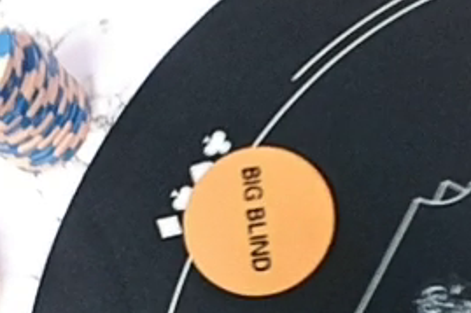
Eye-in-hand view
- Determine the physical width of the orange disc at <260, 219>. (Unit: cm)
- 4.9 cm
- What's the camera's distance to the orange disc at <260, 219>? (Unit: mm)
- 195 mm
